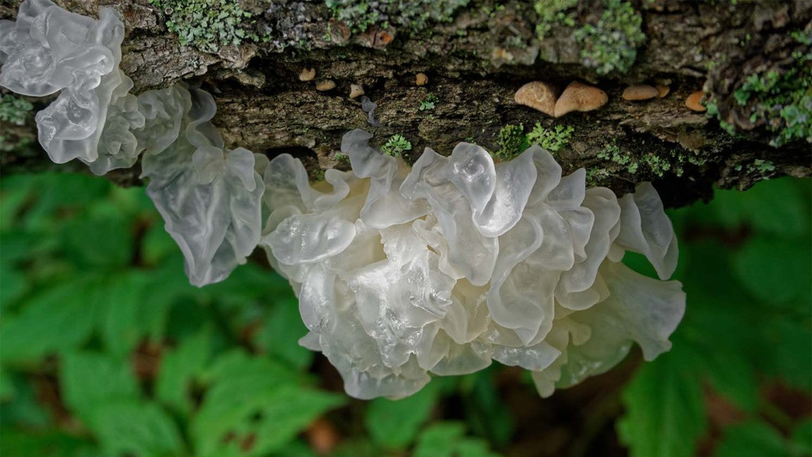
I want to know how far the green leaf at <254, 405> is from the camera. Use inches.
14.1 inches
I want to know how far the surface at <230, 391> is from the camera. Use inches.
14.4 inches
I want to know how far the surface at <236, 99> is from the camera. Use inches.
9.4 inches
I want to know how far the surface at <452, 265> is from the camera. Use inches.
8.5 inches
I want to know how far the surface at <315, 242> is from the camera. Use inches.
9.2 inches
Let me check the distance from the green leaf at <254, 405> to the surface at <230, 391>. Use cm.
1.4 centimetres
